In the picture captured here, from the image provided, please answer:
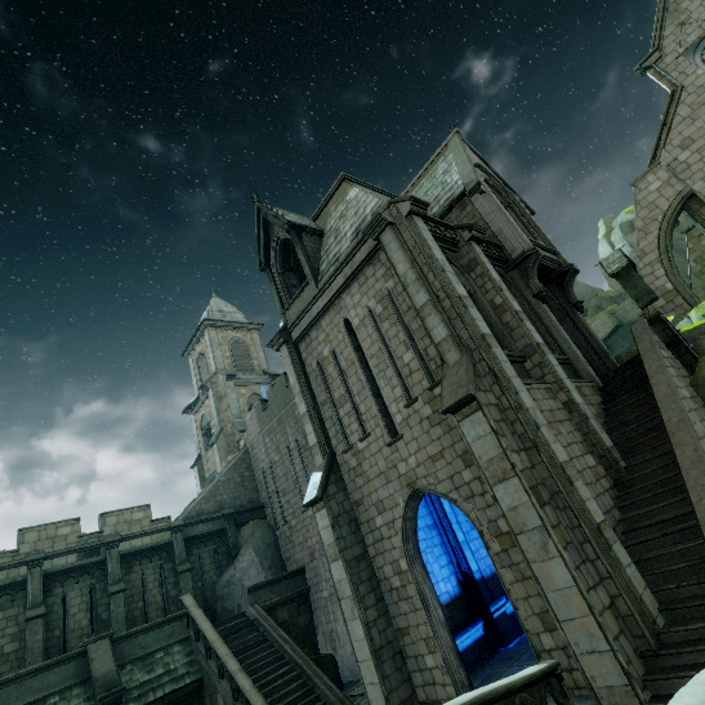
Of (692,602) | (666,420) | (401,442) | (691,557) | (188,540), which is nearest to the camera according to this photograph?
(692,602)

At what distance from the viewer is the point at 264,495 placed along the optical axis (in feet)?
81.7

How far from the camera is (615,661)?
7316mm

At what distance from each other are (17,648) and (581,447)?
21502 mm

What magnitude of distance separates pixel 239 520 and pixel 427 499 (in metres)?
12.5

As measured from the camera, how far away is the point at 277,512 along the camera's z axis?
23.8 meters

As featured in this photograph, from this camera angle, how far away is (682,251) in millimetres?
35542

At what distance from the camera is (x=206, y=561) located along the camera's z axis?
21.8 m

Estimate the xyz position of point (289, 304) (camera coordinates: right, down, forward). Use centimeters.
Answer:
(-260, -201, 1687)

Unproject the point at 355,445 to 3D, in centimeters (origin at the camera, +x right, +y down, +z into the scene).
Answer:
(8, 308, 1404)

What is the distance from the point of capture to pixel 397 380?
12.7 m

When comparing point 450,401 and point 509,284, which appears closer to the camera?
point 450,401

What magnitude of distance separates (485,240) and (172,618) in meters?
19.5

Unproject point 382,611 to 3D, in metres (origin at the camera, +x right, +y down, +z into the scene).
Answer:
(0.87, 7.61, 12.54)

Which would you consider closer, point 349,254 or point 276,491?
point 349,254

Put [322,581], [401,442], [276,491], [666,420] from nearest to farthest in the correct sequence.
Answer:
[666,420], [401,442], [322,581], [276,491]

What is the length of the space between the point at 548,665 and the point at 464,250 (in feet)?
38.5

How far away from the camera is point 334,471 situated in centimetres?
1438

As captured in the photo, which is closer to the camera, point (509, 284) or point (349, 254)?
point (349, 254)

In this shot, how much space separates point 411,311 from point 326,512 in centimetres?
689

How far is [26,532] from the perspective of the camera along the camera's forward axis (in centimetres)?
1813

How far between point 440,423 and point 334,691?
34.5 ft

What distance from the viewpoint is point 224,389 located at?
32676 millimetres
